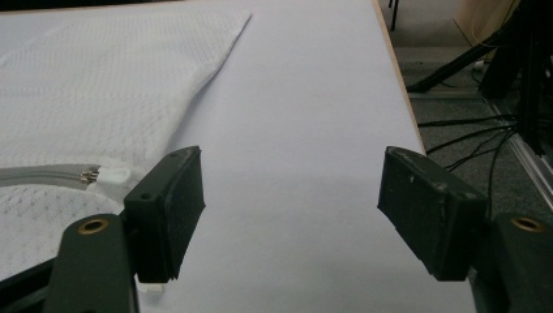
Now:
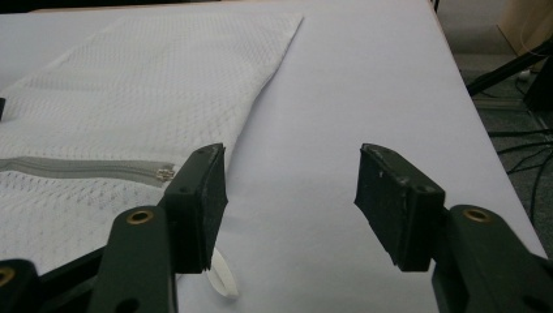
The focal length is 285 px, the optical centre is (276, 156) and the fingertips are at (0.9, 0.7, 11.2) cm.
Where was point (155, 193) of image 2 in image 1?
[79, 196]
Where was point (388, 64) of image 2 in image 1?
[328, 59]
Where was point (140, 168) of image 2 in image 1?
[63, 172]
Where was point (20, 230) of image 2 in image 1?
out of view
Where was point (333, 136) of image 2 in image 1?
[269, 131]
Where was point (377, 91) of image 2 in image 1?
[316, 86]
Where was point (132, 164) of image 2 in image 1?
[56, 169]
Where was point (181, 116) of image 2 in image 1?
[117, 118]
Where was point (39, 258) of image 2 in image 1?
out of view
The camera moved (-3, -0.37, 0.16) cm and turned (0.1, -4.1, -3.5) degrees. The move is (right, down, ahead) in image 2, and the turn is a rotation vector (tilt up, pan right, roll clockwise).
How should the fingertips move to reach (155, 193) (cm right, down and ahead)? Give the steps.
Same point in image 1: (79, 196)
Lens distortion: small
Corrected for the turn = (79, 196) rotated by (-0.1, 4.1, 3.5) degrees = (106, 184)
Shift in x = 106 - 155 = -49 px
Pixels from centre = 106 - 276 = -170 px
Depth = (focal length · move right - pixels from centre · move ahead) / shift = (285 · (-3) - (-170) · 0.16) / (-49) = (-855 - (-27.2)) / (-49) = -827.8 / (-49) = 16.9 cm
Right of the camera = (x - centre x) · depth / focal length = (155 - 276) · 16.9 / 285 = -7.2 cm
Down from the camera = (y - centre y) · depth / focal length = (193 - 156) · 16.9 / 285 = 2.2 cm
From the fingertips = (right, down, depth) - fingertips = (-7.2, 2.2, 16.9) - (0.9, 0.7, 11.2) = (-8.1, 1.5, 5.7) cm
Is that point where the fingertips would close? no
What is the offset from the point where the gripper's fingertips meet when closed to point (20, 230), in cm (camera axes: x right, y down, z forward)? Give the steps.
Same point in image 1: out of view, so can't triangulate
Depth ≈ 17.3 cm
Right of the camera ≈ -15.7 cm
Down from the camera ≈ 4.6 cm
From the fingertips = (right, down, depth) - fingertips = (-15.7, 4.6, 17.3) - (0.9, 0.7, 11.2) = (-16.6, 3.9, 6.1) cm
Is that point where the fingertips would close? no
